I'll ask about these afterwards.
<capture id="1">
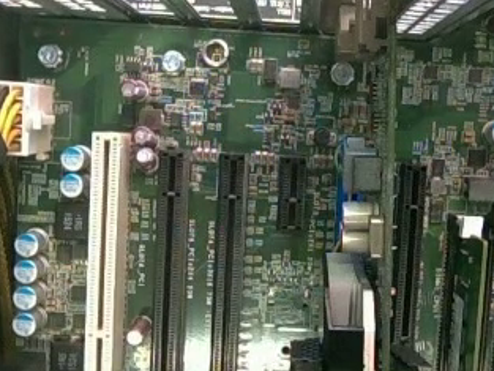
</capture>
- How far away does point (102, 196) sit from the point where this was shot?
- 8.3 in.
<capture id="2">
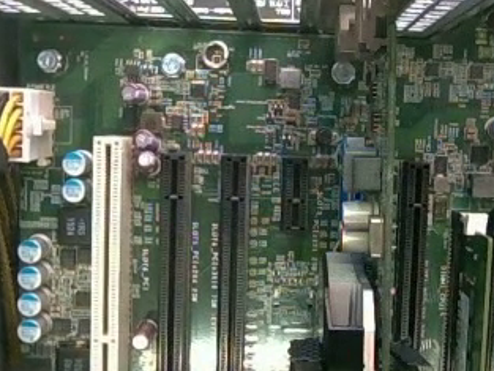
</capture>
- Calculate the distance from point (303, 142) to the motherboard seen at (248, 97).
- 1.0 in.
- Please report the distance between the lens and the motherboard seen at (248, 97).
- 8.5 in.
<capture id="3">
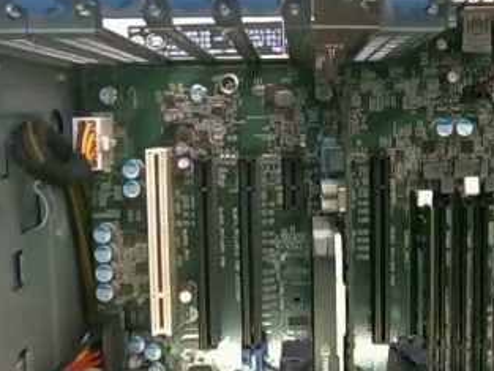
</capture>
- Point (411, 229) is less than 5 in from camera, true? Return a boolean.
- False
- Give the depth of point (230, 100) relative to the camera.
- 11.5 in.
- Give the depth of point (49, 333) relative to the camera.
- 10.8 in.
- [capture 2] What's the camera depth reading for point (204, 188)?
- 8.6 in.
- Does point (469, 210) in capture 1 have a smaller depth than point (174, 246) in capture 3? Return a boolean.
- True
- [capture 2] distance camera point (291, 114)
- 8.4 in.
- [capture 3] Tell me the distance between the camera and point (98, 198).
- 11.8 in.
